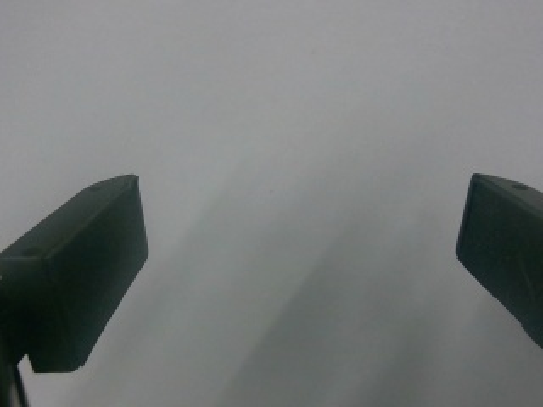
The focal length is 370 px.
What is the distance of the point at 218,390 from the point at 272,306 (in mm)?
35

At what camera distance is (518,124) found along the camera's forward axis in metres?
0.14

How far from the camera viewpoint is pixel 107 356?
0.485 feet

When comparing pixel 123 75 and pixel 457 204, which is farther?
pixel 123 75

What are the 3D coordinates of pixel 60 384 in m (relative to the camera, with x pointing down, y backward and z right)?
(0.075, -0.152, -0.087)

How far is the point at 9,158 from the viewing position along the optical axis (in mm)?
218

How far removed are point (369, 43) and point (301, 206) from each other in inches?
3.73

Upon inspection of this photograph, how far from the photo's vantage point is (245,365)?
13.2 cm

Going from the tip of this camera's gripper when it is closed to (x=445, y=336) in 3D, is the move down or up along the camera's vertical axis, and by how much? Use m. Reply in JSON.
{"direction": "down", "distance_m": 0.038}

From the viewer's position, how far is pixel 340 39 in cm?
19.1

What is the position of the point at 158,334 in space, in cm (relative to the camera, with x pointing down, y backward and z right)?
(5.2, -14.5, -4.4)

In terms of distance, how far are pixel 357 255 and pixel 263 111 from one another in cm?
8.7

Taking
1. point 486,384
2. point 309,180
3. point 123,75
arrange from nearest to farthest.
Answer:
point 486,384 < point 309,180 < point 123,75

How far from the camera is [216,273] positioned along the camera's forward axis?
151mm

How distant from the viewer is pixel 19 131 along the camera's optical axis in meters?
0.23

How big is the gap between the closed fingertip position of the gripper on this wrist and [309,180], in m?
0.05

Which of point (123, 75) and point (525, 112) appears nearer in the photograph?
point (525, 112)

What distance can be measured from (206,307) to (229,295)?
11mm

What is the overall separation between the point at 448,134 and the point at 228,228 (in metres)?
0.10

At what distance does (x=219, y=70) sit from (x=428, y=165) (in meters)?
0.12

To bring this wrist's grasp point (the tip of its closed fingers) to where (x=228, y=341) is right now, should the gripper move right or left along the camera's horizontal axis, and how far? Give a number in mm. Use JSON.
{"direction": "left", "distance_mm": 28}

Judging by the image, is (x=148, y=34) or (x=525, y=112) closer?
(x=525, y=112)

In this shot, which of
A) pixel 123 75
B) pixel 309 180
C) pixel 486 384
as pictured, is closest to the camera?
pixel 486 384

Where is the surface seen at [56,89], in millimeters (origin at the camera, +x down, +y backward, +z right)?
(-73, -235, -137)

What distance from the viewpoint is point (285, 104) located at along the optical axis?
0.18m

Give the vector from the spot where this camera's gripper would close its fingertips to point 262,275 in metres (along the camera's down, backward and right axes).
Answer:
(0.022, -0.032, -0.016)

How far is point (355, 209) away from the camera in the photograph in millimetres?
149
